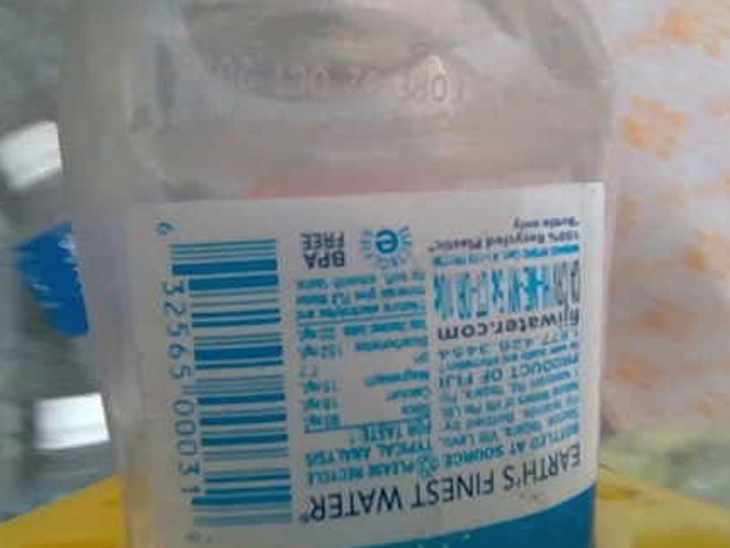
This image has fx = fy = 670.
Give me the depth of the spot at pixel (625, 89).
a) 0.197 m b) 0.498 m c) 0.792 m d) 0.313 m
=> b
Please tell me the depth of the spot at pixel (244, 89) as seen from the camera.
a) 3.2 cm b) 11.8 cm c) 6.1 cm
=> c
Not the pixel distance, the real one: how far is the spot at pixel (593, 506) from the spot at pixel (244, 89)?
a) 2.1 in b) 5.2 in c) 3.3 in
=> a
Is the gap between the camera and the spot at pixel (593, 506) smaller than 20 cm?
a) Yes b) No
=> a
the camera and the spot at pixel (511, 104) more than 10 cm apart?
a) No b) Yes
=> a
